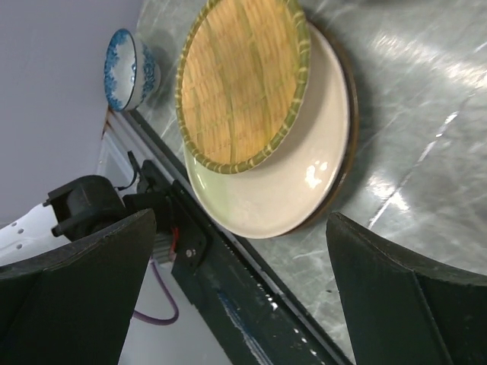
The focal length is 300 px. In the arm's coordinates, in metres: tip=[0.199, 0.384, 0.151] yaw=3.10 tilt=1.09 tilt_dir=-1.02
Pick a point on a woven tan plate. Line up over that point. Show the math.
Woven tan plate: pixel (242, 75)
Going straight down, the gripper lands at: (368, 198)
Gap right in the image ≈ -0.107 m
Gap up in the image ≈ 0.114 m
Image right, in the arm's axes = (cos(yaw), sin(yaw)) = (cos(3.10), sin(3.10)) = (-0.999, 0.042)
Image up, in the arm's axes = (-sin(yaw), cos(yaw)) = (-0.042, -0.999)
Move = gap right × image right + gap up × image up = -0.107 × (-0.999, 0.042) + 0.114 × (-0.042, -0.999) = (0.102, -0.118) m
Target = tip + move = (0.199, 0.384) + (0.102, -0.118) = (0.301, 0.266) m
Length of the move = √(0.102² + (-0.118)²) = 0.156 m
Lined up before the move (within 0.02 m)? 0.156 ≥ 0.02, so no
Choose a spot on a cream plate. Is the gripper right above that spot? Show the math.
Cream plate: pixel (262, 201)
Going straight down, the gripper lands at: (368, 198)
Gap right in the image ≈ -0.089 m
Gap up in the image ≈ -0.008 m
Image right, in the arm's axes = (cos(yaw), sin(yaw)) = (cos(3.10), sin(3.10)) = (-0.999, 0.042)
Image up, in the arm's axes = (-sin(yaw), cos(yaw)) = (-0.042, -0.999)
Move = gap right × image right + gap up × image up = -0.089 × (-0.999, 0.042) + (-0.008) × (-0.042, -0.999) = (0.089, 0.004) m
Target = tip + move = (0.199, 0.384) + (0.089, 0.004) = (0.288, 0.388) m
Length of the move = √(0.089² + 0.004²) = 0.089 m
Lined up (within 0.02 m)? 0.089 ≥ 0.02, so no
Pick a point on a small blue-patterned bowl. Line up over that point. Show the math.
Small blue-patterned bowl: pixel (138, 70)
Going straight down, the gripper lands at: (368, 198)
Gap right in the image ≈ -0.290 m
Gap up in the image ≈ 0.156 m
Image right, in the arm's axes = (cos(yaw), sin(yaw)) = (cos(3.10), sin(3.10)) = (-0.999, 0.042)
Image up, in the arm's axes = (-sin(yaw), cos(yaw)) = (-0.042, -0.999)
Move = gap right × image right + gap up × image up = -0.290 × (-0.999, 0.042) + 0.156 × (-0.042, -0.999) = (0.283, -0.168) m
Target = tip + move = (0.199, 0.384) + (0.283, -0.168) = (0.482, 0.216) m
Length of the move = √(0.283² + (-0.168)²) = 0.329 m
Lined up before the move (within 0.02 m)? 0.329 ≥ 0.02, so no
